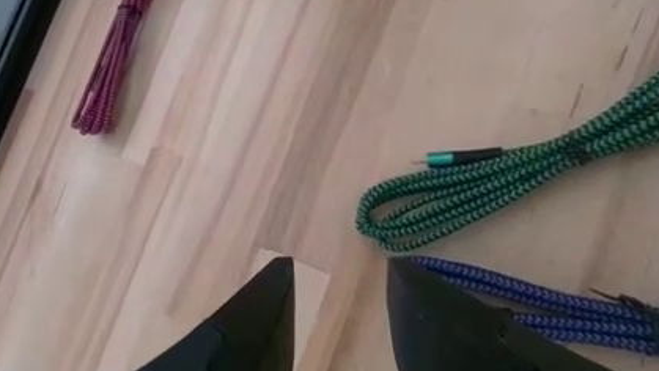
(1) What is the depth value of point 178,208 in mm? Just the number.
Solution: 276
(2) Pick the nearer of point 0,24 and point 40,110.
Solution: point 40,110
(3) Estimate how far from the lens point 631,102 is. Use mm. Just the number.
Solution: 182
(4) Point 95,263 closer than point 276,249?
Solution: No.
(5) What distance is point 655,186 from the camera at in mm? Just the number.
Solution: 185
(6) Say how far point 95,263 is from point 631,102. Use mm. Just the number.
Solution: 277
